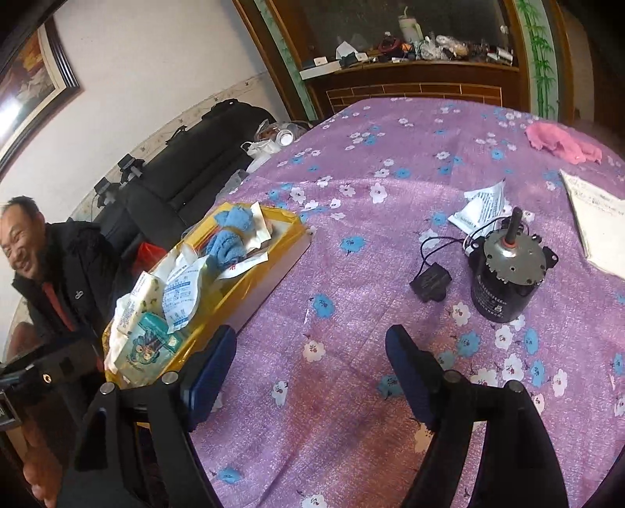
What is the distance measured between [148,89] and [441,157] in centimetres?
157.2

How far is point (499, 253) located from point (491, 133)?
379 millimetres

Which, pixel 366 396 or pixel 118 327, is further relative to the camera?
pixel 118 327

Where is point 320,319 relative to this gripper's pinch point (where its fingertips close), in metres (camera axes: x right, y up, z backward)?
(0.008, -0.015, -0.086)

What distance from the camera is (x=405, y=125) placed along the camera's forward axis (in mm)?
427

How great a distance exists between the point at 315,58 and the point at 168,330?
1.584 meters

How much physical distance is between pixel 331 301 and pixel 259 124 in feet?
4.574

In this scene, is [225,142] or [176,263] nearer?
[176,263]

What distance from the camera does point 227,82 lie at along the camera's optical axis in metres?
1.244

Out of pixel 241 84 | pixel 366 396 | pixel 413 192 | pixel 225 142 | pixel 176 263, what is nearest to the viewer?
pixel 366 396

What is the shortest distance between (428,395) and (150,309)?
0.256 m

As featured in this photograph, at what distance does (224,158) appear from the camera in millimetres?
1155

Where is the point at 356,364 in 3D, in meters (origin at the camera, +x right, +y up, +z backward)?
(0.036, -0.081, -0.177)

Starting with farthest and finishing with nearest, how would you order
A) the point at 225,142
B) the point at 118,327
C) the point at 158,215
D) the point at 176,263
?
the point at 225,142, the point at 158,215, the point at 176,263, the point at 118,327

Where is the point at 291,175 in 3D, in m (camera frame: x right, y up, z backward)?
(-0.036, 0.160, -0.419)

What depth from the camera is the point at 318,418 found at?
6.12 inches

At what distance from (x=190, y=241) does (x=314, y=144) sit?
0.346 meters

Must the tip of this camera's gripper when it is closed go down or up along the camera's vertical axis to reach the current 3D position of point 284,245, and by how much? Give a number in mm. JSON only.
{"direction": "up", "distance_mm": 54}

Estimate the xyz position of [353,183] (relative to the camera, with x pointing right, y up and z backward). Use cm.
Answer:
(5.5, 10.2, -29.6)

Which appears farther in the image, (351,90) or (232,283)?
(351,90)

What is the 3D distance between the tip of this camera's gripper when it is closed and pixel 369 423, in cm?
8.9

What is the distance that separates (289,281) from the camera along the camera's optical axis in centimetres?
26.0

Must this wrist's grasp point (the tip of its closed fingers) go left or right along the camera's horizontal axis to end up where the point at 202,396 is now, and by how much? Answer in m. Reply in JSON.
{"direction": "left", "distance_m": 0.040}

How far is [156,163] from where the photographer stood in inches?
38.86

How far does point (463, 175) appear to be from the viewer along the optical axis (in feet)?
0.875

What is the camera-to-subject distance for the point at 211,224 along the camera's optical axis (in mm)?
286

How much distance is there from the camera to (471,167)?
0.273 meters
